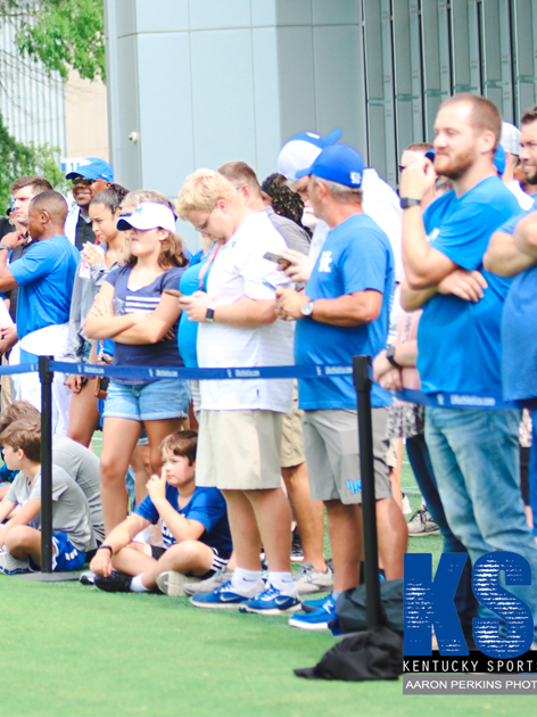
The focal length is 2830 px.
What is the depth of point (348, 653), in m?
9.727
